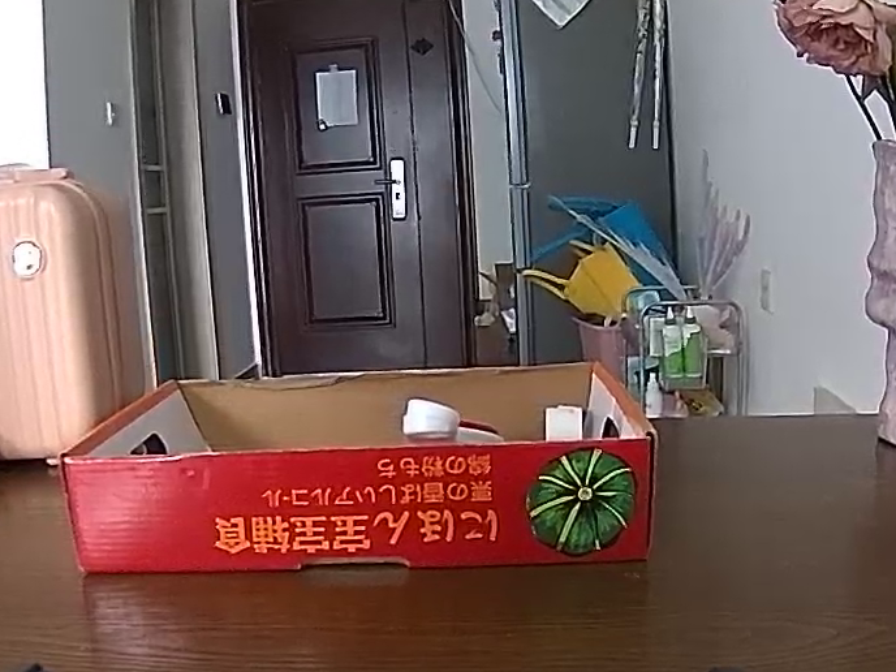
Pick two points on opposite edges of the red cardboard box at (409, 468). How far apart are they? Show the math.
Actual span ≈ 32.3 cm
Edge pixels: (64, 479), (651, 461)
Span in pixels = √((651 − 64)² + (479 − 461)²) = 587 px
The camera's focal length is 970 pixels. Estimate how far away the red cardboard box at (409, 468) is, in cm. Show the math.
Distance from the camera = focal length × actual span / span in pixels = 970 × 32.3 / 587 = 53.4 cm
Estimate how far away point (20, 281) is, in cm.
74.0
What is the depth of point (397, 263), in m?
5.028
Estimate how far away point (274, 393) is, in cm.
74.0
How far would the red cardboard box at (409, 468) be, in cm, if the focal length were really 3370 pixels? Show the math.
Distance from the camera = focal length × actual span / span in pixels = 3370 × 32.3 / 587 = 185.4 cm
